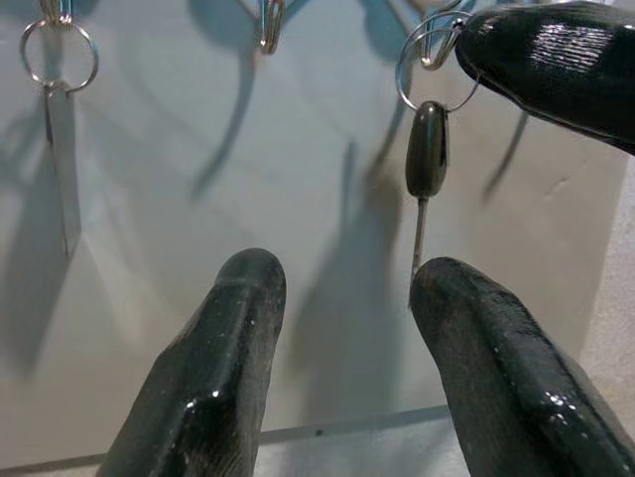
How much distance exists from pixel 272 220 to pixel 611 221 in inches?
6.55

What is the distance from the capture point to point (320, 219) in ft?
0.508

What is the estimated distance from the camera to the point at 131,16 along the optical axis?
0.121m

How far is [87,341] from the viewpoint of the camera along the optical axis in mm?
145

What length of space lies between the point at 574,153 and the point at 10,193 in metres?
0.219

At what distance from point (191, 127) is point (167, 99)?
0.037ft

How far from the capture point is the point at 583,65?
9.5 centimetres

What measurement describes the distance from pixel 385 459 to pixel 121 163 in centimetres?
18.2

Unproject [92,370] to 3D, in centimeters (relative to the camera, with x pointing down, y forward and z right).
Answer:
(4.9, 14.9, -8.6)

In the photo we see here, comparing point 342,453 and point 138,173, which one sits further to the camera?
point 342,453

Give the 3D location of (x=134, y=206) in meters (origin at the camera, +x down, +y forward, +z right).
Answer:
(-0.011, 0.136, -0.064)

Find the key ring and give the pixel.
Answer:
(428, 62)

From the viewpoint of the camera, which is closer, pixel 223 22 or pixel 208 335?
pixel 208 335

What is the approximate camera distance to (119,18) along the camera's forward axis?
12.0cm

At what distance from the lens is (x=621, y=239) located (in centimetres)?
20.1

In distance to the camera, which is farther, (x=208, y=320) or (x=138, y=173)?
(x=138, y=173)

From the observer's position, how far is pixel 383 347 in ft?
0.588

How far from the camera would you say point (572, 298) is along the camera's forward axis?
0.204 m
